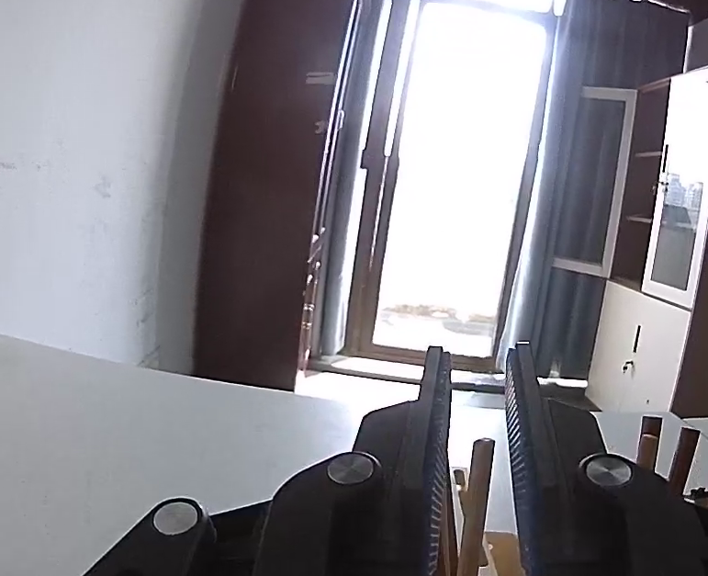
From where the picture was taken, the surface at 661,197 is about 2.3 metres away.
The distance from the camera to the surface at 502,233 is 3.3 metres.
Depth-wise, of the surface at 668,274 and the surface at 618,141, the nearer is the surface at 668,274.
Checking the surface at 13,68 against the surface at 262,29, the farther from the camera turns out to be the surface at 262,29.
In camera coordinates, the surface at 593,299 has a depth of 3.0 metres.
The vector from the surface at 661,197 to the surface at 262,29 has a length of 1.9 metres.
The direct distance between the surface at 593,299 and the surface at 13,68 works out to 3.0 metres.
